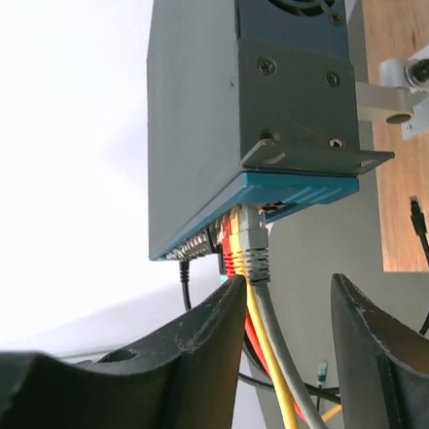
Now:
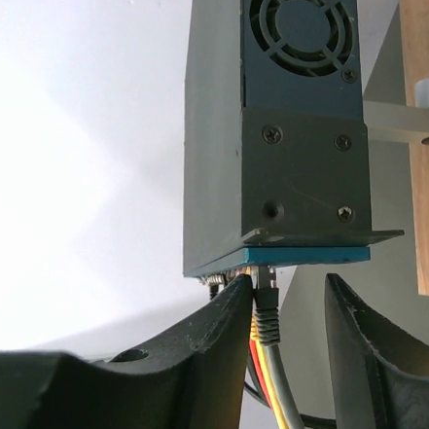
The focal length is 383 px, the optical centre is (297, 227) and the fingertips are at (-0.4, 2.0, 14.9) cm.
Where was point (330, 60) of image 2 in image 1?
[317, 2]
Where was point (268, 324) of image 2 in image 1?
[258, 263]
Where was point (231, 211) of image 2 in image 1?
[224, 143]
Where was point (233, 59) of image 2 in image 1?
out of view
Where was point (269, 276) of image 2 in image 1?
[258, 218]
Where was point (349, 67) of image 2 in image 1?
[336, 10]
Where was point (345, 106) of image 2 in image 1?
[333, 46]
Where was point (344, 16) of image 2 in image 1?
out of view
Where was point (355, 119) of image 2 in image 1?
[342, 59]
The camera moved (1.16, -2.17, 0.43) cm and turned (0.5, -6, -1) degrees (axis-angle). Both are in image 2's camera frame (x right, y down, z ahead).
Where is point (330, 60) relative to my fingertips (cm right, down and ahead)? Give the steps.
Match in image 1: (317, 2)
Lens distortion: small
Without the rotation = (317, 2) rotated by (-0.5, 6, 1) degrees = (361, 5)
Disparity in y = 5 - 60 = -55 px
Pixels from centre = 5 - 227 = -222 px
Depth = (focal length * move down - pixels from centre * move ahead) / disparity = (383 * (-2.17) - (-222) * 0.43) / (-55) = (-831.11 - (-95.46)) / (-55) = -735.65 / (-55) = 13.4 cm
Right of the camera = (x - centre x) * depth / focal length = (330 - 297) * 13.4 / 383 = 1.2 cm
Down from the camera = (y - centre y) * depth / focal length = (60 - 227) * 13.4 / 383 = -5.8 cm
Offset = (right, down, depth) - fingertips = (1.2, -5.8, 13.4) - (-0.4, 2.0, 14.9) = (1.6, -7.8, -1.5) cm
Between the fingers? no
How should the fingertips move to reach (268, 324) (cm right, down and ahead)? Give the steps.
Match in image 1: (258, 263)
Lens distortion: small
Without the rotation = (258, 263) rotated by (-0.5, 6, 1) degrees = (298, 266)
Disparity in y = 266 - 324 = -58 px
Pixels from centre = 266 - 227 = 39 px
Depth = (focal length * move down - pixels from centre * move ahead) / disparity = (383 * (-2.17) - 39 * 0.43) / (-58) = (-831.11 - 16.77) / (-58) = -847.88 / (-58) = 14.6 cm
Right of the camera = (x - centre x) * depth / focal length = (268 - 297) * 14.6 / 383 = -1.1 cm
Down from the camera = (y - centre y) * depth / focal length = (324 - 227) * 14.6 / 383 = 3.7 cm
Offset = (right, down, depth) - fingertips = (-1.1, 3.7, 14.6) - (-0.4, 2.0, 14.9) = (-0.7, 1.7, -0.3) cm
Between the fingers? yes
